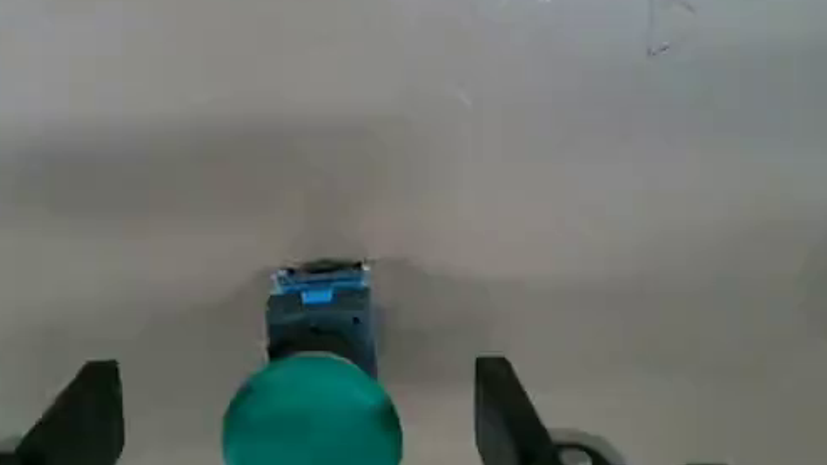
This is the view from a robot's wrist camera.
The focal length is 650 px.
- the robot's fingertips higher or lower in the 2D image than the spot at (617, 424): higher
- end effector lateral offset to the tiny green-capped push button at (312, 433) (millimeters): 3 right
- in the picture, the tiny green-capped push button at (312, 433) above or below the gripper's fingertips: below
